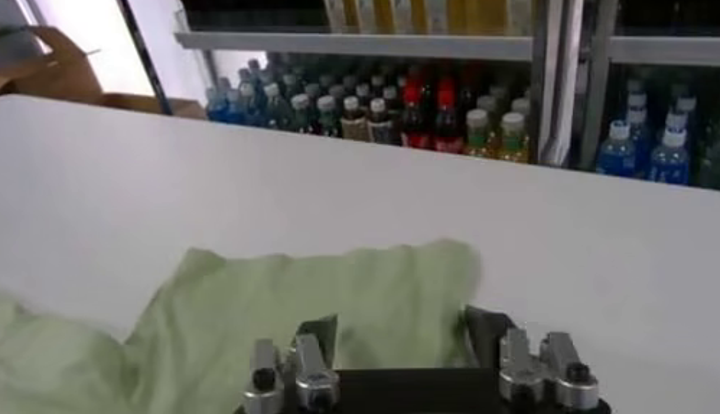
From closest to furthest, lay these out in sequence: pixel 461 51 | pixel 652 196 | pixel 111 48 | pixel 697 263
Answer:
pixel 697 263 → pixel 652 196 → pixel 461 51 → pixel 111 48

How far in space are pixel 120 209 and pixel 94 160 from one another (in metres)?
0.117

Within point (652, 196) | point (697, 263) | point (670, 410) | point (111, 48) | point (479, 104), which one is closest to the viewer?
point (670, 410)

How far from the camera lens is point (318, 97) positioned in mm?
1149

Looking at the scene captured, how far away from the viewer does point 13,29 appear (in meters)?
2.544

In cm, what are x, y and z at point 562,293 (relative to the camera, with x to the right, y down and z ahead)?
(9.9, 4.3, 22.4)

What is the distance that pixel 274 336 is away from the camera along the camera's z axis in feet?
0.776

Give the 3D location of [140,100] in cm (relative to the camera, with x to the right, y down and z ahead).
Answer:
(-109.4, -53.3, 245.8)

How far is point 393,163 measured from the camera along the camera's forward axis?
0.354 metres

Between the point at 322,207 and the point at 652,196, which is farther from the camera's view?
the point at 322,207

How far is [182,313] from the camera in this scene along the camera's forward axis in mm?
263

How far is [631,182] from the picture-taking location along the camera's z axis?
0.283 m

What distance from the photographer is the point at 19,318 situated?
11.14 inches

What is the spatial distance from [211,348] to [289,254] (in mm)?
73

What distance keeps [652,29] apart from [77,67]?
2.583 metres

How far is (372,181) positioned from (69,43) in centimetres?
266.0

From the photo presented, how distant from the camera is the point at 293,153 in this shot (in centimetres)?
39.6

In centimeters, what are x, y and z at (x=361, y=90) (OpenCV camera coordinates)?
(0.5, -26.1, 107.0)

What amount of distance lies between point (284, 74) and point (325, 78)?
0.115 meters

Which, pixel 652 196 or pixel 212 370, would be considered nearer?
pixel 212 370

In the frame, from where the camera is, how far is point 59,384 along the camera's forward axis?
0.780 feet

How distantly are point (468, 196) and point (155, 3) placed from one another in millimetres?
2217

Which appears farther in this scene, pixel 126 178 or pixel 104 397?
pixel 126 178
